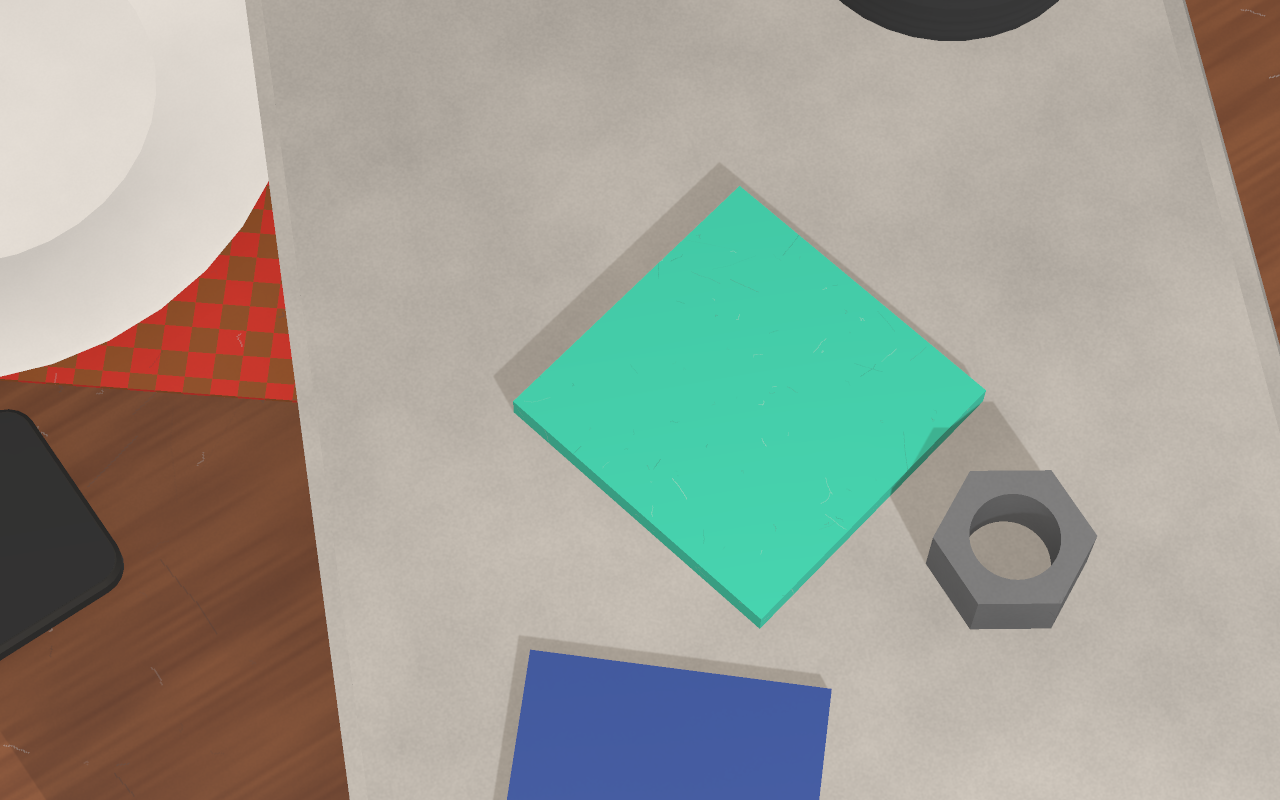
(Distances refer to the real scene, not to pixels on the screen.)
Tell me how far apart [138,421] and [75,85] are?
0.126 metres

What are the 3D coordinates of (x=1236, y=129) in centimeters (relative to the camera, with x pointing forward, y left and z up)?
(104.8, -20.5, 9.3)

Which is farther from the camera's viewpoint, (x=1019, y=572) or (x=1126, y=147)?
(x=1126, y=147)

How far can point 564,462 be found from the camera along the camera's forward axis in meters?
0.710

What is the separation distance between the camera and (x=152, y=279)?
3.291 ft

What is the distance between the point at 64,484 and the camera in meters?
0.981

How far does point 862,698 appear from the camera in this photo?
68.7 cm

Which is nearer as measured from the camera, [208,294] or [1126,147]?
[1126,147]

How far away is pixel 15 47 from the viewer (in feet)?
3.441

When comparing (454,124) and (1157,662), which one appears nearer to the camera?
(1157,662)

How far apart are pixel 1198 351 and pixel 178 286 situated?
397 millimetres

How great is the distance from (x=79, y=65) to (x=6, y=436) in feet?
0.459

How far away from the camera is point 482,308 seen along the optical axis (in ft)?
2.380

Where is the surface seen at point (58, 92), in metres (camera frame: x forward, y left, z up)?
(1.042, 0.198, 0.105)

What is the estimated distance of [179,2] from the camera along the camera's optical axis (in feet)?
3.448

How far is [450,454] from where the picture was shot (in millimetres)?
710

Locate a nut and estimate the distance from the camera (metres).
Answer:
(1028, 509), 0.696 metres

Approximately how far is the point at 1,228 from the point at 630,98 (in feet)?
1.131
